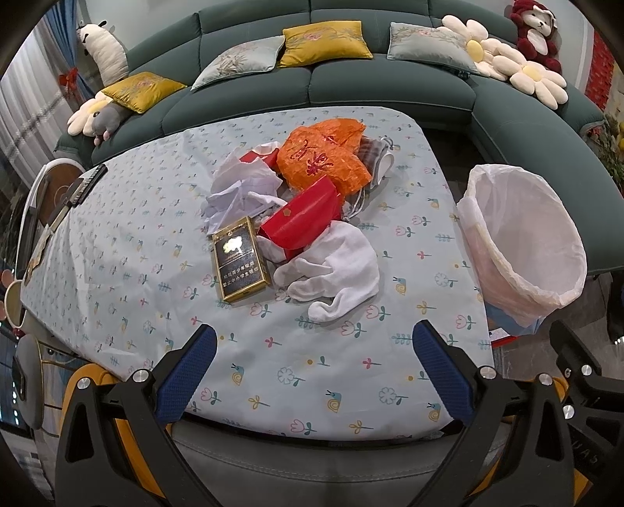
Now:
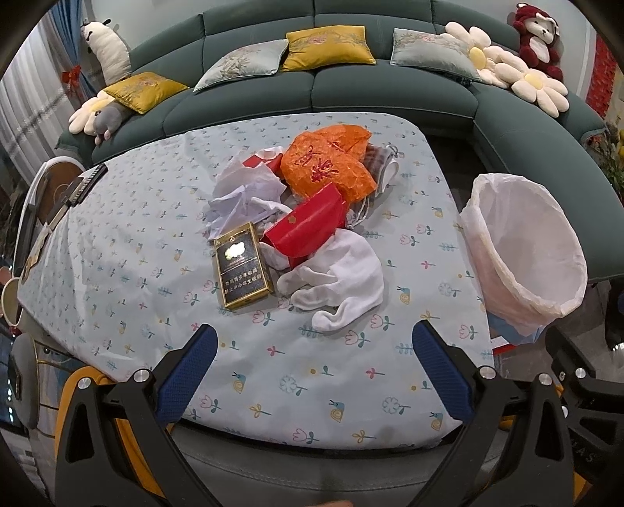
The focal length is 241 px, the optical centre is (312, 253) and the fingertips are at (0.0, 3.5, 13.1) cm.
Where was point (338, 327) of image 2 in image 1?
[334, 317]
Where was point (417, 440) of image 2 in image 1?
[415, 432]
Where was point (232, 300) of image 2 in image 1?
[230, 293]
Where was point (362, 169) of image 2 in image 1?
[357, 162]
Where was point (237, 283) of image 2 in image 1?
[235, 276]
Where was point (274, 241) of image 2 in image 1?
[270, 234]
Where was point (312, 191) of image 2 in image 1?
[307, 185]
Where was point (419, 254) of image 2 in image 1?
[415, 244]
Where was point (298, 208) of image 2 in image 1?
[293, 201]
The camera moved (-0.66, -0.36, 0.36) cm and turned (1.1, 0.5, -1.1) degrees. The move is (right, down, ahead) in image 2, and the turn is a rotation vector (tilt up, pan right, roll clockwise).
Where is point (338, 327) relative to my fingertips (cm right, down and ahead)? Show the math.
In image 1: (334, 317)
Lens distortion: small
Corrected for the turn = (334, 317) rotated by (-1.1, -0.5, 1.1) degrees = (331, 322)
Parallax in x = 331 - 338 = -7 px, too small to triangulate
Depth ≈ 21.6 cm
Right of the camera ≈ 2.4 cm
Down from the camera ≈ 6.9 cm
Offset = (right, down, depth) - fingertips = (2.4, 6.9, 21.6) - (0.0, 3.5, 13.1) = (2.4, 3.4, 8.5) cm
Between the fingers? no
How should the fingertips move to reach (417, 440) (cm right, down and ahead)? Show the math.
In image 1: (415, 432)
Lens distortion: too large to triangulate
Depth ≈ 15.5 cm
Right of the camera ≈ 9.6 cm
Down from the camera ≈ 17.3 cm
Offset = (right, down, depth) - fingertips = (9.6, 17.3, 15.5) - (0.0, 3.5, 13.1) = (9.6, 13.8, 2.4) cm
Between the fingers? no
